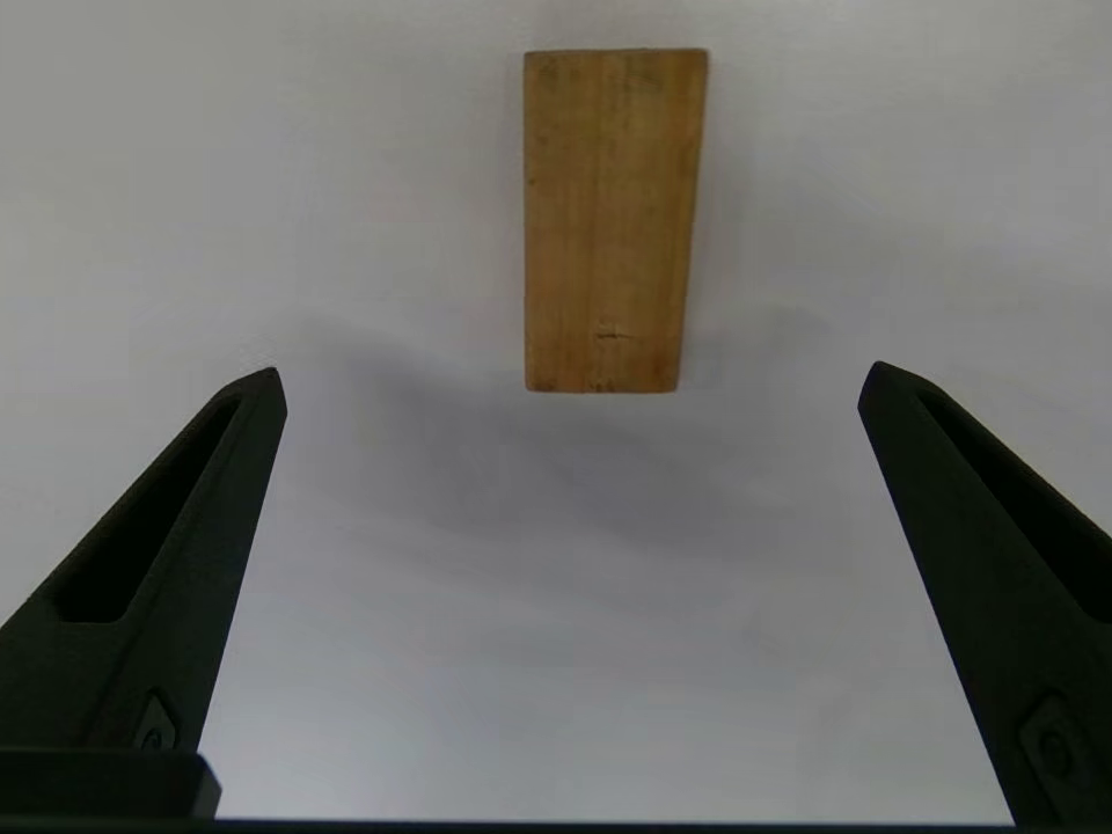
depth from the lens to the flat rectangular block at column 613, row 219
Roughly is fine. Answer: 13 cm
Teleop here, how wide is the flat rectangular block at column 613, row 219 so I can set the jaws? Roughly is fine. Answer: 3 cm
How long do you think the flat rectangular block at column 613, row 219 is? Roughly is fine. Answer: 6 cm
